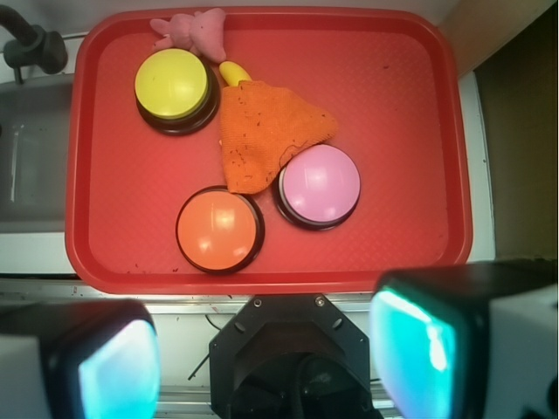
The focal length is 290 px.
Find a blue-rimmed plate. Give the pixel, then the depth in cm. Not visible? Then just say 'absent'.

absent

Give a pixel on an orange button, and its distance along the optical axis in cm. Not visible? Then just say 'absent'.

[218, 230], 27.0 cm

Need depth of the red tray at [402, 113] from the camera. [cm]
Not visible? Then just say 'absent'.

31.5

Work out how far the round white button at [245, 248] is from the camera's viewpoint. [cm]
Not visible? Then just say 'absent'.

absent

